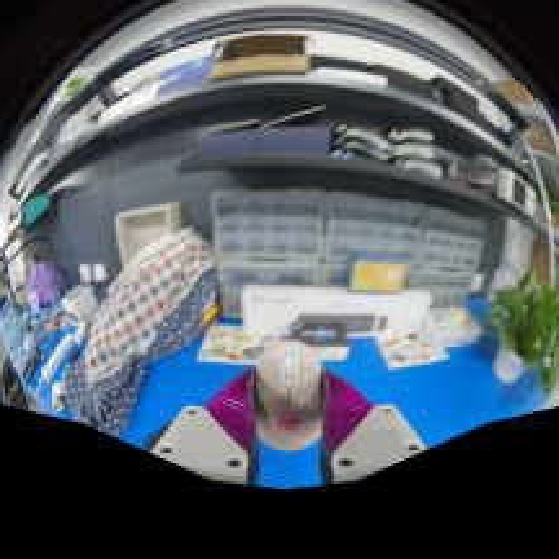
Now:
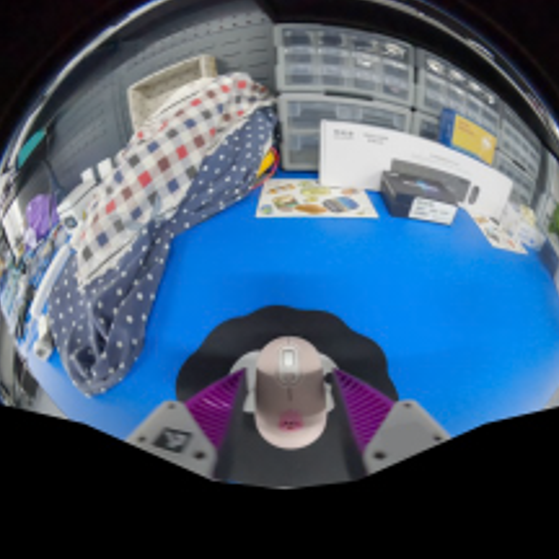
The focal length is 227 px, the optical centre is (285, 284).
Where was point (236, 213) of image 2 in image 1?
[186, 354]
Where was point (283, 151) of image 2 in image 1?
[222, 304]
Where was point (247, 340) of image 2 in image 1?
hidden
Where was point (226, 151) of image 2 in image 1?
[180, 310]
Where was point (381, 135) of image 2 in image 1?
[288, 297]
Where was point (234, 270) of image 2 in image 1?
[178, 395]
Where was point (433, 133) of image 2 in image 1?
[341, 278]
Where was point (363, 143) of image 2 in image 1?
[273, 305]
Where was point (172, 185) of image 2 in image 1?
[145, 333]
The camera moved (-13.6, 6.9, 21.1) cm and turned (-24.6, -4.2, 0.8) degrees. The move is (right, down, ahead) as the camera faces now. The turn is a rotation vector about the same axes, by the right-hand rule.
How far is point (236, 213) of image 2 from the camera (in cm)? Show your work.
Same point in image 1: (186, 354)
Lens distortion: too large to triangulate
Estimated depth ~ 38.6 cm
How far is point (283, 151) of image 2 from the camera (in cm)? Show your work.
Same point in image 1: (222, 304)
Lens distortion: too large to triangulate
Estimated depth ~ 43.7 cm
